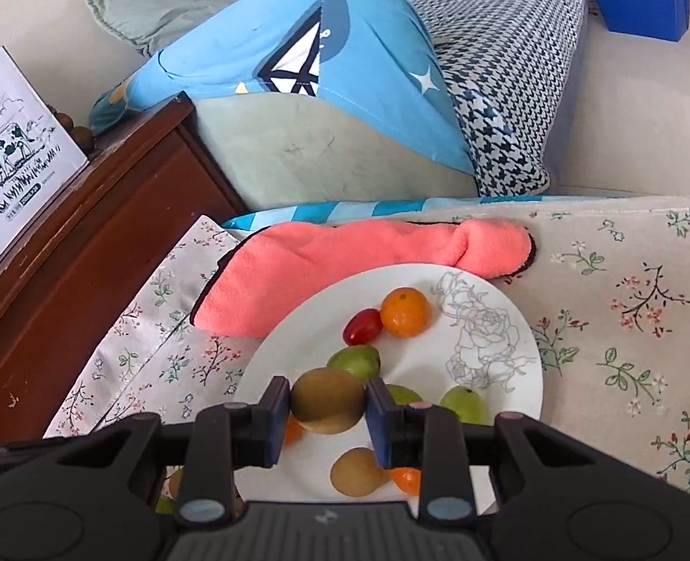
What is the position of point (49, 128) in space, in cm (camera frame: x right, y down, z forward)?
(-34.3, -18.2, 37.9)

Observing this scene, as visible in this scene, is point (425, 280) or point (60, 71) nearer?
point (425, 280)

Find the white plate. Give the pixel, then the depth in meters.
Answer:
(511, 389), 0.211 meters

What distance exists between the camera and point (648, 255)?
0.767 feet

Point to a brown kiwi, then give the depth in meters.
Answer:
[328,400], 0.129 meters

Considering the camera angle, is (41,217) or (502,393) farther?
(41,217)

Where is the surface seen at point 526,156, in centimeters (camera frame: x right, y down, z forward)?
(21.4, -14.5, 44.6)

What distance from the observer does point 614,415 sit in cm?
18.3

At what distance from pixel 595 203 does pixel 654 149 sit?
0.715m

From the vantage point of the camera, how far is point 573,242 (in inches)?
10.79

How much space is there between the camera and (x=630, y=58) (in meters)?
1.011

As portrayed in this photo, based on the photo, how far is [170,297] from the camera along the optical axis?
43.8 centimetres

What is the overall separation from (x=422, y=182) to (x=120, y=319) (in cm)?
34.9

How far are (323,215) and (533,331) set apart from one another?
274mm

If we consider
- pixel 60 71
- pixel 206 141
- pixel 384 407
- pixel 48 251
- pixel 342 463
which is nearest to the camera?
pixel 384 407

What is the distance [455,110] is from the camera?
1.233ft

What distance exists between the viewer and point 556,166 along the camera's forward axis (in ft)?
2.069

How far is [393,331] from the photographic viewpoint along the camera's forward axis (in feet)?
0.883

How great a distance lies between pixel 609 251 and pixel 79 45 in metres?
0.914
